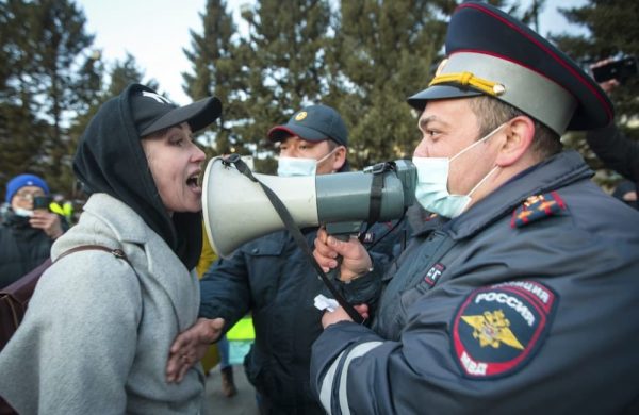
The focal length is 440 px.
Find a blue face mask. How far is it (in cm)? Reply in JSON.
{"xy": [440, 183], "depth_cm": 67.5}
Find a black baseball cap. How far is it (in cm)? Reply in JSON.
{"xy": [168, 112], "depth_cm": 70.5}
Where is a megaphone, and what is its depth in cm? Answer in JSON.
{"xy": [300, 200], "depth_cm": 66.9}
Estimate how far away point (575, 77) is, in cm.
59.3
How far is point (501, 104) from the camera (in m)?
0.625
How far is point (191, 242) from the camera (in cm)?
81.4
